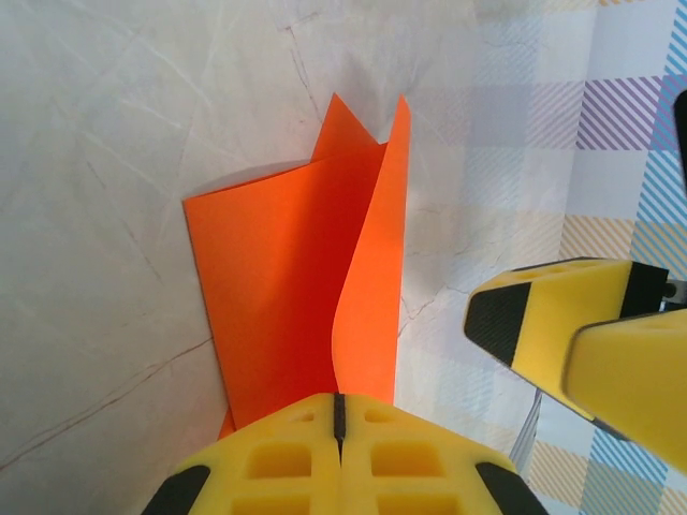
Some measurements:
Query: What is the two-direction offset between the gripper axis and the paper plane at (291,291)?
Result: 1.2 cm to the left, 2.0 cm up
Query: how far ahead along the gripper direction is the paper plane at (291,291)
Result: 2.0 cm
